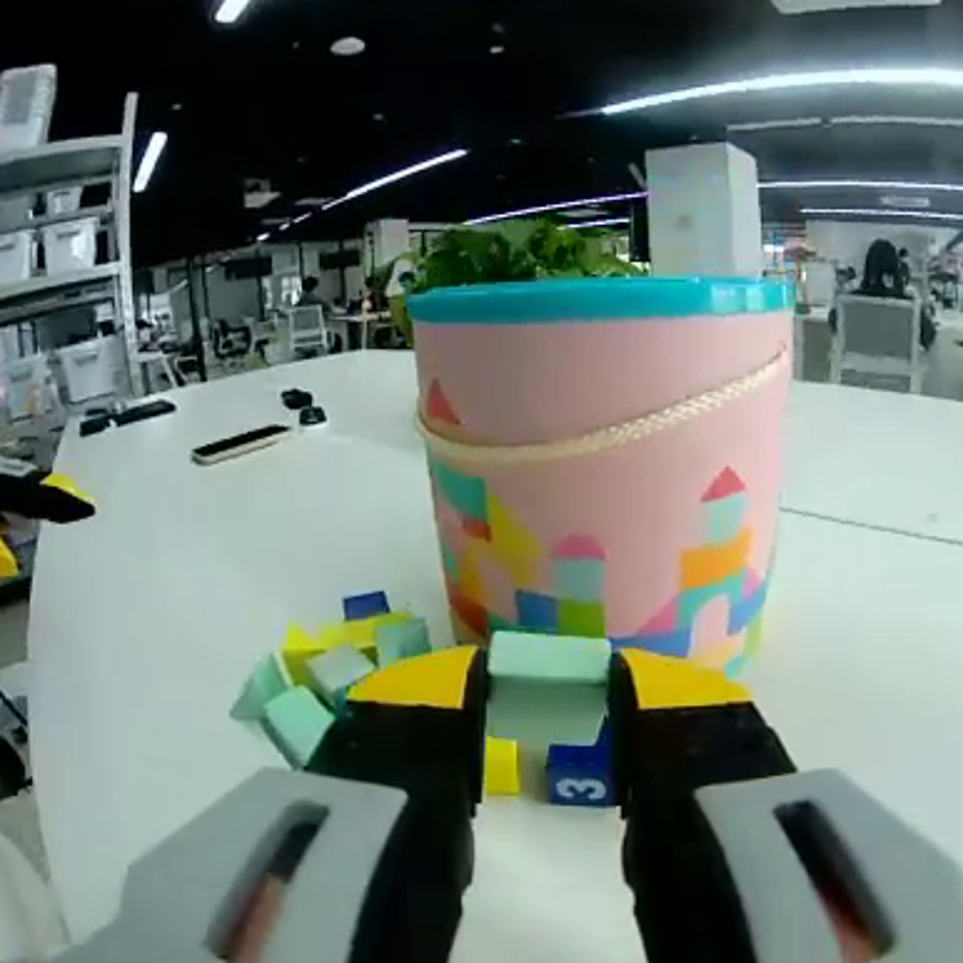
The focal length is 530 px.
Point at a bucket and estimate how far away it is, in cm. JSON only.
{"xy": [600, 412], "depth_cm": 18.7}
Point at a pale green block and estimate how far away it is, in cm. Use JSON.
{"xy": [522, 654], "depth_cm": 11.6}
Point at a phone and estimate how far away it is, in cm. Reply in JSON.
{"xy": [263, 437], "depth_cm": 73.3}
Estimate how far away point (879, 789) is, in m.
0.145
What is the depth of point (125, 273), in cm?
159.9
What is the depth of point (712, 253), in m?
4.901
